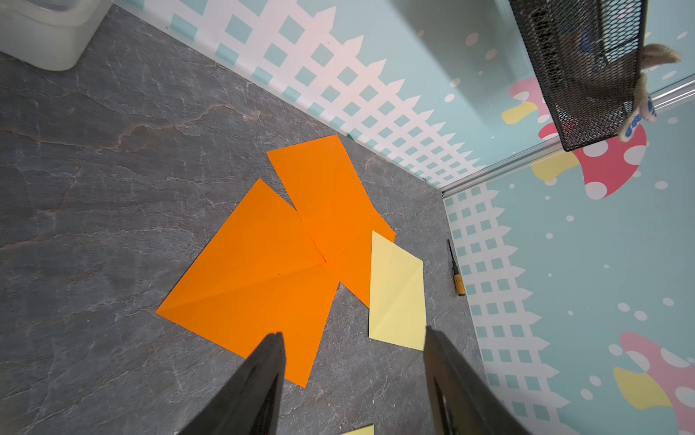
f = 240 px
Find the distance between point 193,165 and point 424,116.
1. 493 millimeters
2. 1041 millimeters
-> 1
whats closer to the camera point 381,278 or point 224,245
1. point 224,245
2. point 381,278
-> 1
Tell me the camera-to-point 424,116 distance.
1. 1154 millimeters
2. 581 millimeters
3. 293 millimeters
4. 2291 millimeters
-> 2
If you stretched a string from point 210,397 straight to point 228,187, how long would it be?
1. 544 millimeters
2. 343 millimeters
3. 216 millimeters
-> 3
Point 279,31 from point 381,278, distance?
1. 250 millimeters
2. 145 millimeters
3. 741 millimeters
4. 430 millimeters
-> 4
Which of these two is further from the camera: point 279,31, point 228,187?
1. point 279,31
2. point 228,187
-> 1
